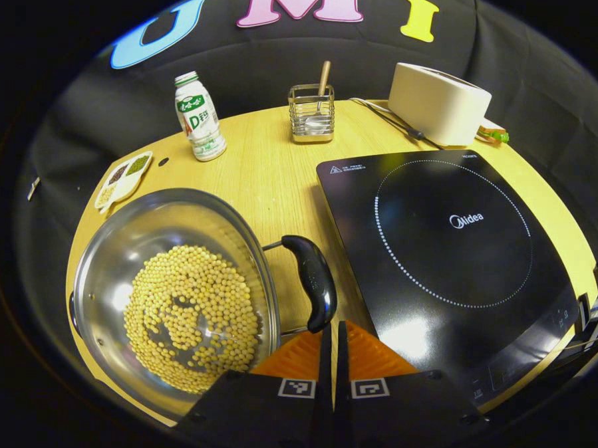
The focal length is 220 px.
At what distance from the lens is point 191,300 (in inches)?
7.80

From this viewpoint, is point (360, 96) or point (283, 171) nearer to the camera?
point (283, 171)

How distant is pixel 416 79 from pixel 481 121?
153 mm

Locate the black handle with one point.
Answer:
(314, 280)

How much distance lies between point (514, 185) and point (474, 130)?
0.14m

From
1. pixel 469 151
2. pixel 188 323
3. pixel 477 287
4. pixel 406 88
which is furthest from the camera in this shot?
pixel 406 88

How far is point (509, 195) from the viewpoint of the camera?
170 millimetres

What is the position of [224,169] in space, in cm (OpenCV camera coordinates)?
(-13.2, -10.5, 34.4)

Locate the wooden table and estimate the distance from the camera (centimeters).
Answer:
(268,170), 32.5 centimeters

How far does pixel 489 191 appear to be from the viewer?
0.18 meters

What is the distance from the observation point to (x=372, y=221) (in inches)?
7.12

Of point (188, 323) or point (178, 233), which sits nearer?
point (188, 323)

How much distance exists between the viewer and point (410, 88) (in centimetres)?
29.9

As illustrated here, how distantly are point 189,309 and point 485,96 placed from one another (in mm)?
544

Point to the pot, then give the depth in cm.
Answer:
[171,293], 20.3 cm

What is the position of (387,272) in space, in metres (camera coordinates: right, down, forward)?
(0.068, 0.043, 0.151)

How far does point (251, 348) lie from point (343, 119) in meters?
0.49

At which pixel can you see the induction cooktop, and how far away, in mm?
(448, 250), 151 mm

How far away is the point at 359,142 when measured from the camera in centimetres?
34.8

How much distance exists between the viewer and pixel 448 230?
16.2cm

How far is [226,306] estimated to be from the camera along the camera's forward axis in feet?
0.63
